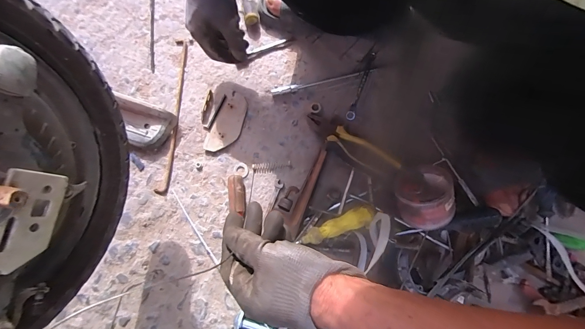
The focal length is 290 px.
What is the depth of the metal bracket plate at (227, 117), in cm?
54.0
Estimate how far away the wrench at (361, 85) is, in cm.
54.1
